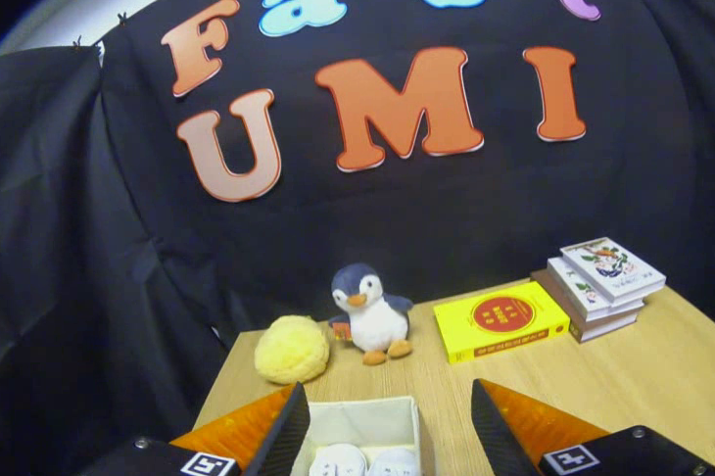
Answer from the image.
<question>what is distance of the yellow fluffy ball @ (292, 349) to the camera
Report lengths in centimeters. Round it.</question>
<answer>57 cm</answer>
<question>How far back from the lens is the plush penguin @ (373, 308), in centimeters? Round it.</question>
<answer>61 cm</answer>
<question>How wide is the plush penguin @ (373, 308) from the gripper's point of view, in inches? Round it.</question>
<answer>5 in</answer>
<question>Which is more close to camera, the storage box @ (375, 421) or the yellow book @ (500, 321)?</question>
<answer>the storage box</answer>
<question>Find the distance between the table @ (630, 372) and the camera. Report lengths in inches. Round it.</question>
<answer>17 in</answer>
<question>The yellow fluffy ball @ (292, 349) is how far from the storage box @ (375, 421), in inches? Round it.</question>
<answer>10 in</answer>
